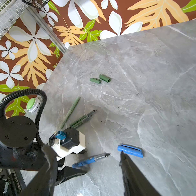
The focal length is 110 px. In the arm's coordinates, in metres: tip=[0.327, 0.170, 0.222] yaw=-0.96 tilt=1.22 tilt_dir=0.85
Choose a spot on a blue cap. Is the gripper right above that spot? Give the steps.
Blue cap: at (130, 150)
Going straight down, the gripper lands at: (141, 179)
Gap right in the image ≈ -0.006 m
Gap up in the image ≈ 0.052 m
Image right, in the arm's axes = (cos(yaw), sin(yaw)) = (cos(-0.96), sin(-0.96)) = (0.574, -0.819)
Image up, in the arm's axes = (-sin(yaw), cos(yaw)) = (0.819, 0.574)
Move = gap right * image right + gap up * image up = -0.006 * (0.574, -0.819) + 0.052 * (0.819, 0.574) = (0.039, 0.035) m
Goal = tip + move = (0.327, 0.170) + (0.039, 0.035) = (0.366, 0.205) m
Length of the move = sqrt(0.039^2 + 0.035^2) = 0.052 m
Lined up (within 0.02 m)? 0.052 >= 0.02, so no
